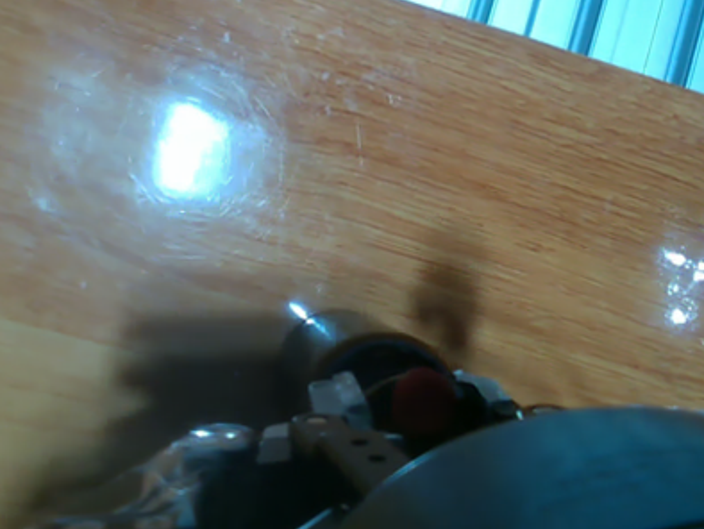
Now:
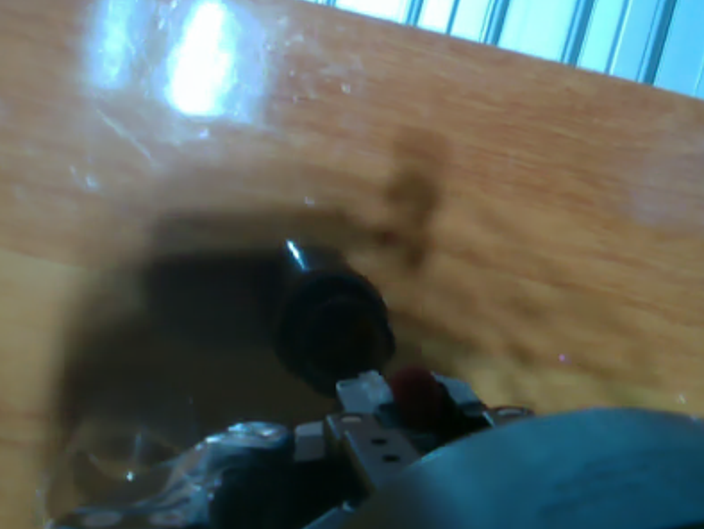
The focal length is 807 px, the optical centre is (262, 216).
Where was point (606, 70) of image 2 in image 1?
out of view
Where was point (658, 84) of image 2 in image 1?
out of view
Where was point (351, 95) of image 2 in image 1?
[400, 109]
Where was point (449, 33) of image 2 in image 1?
[527, 38]
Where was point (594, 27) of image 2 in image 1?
out of view
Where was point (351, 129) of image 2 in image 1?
[400, 153]
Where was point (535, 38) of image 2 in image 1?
[633, 51]
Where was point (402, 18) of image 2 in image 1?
[469, 17]
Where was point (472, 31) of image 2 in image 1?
[556, 38]
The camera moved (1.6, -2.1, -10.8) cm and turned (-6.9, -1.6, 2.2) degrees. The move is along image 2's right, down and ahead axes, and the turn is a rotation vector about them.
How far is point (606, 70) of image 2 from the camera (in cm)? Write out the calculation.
Same point in image 1: out of view, so can't triangulate
Depth ≈ 44.0 cm
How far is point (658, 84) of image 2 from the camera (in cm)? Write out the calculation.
Same point in image 1: out of view, so can't triangulate
Depth ≈ 44.3 cm
